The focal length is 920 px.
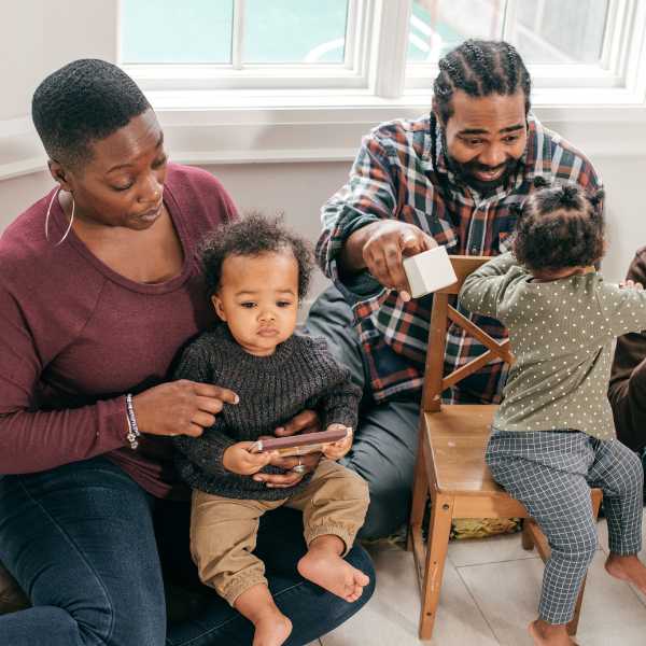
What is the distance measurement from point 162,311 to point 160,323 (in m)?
0.02

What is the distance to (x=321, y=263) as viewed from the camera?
6.78 feet

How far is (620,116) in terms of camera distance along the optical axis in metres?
2.89

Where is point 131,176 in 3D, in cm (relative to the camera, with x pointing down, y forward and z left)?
(-25, 157, 33)

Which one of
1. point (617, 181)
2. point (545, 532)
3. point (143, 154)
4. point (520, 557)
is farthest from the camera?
point (617, 181)

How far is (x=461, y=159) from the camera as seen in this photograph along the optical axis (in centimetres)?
204

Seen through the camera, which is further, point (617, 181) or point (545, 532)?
point (617, 181)

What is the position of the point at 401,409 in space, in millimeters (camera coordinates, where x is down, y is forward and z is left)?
(220, 2328, -198)

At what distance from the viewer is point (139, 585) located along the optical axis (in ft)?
5.30

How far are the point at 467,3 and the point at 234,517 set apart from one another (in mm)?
1844

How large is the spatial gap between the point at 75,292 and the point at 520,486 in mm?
943

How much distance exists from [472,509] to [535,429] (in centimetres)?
23

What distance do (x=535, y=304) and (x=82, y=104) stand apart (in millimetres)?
904

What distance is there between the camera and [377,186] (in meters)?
2.15

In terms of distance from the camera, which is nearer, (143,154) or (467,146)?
(143,154)

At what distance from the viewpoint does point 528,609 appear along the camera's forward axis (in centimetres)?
213

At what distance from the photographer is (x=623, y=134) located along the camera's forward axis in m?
2.93

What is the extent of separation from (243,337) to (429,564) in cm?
67

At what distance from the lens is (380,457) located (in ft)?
7.38

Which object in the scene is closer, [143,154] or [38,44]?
[143,154]

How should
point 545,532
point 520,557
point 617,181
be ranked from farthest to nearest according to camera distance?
point 617,181
point 520,557
point 545,532

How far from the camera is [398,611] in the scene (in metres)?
2.12

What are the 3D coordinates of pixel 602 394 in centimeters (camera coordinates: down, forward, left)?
(14, 184, -56)
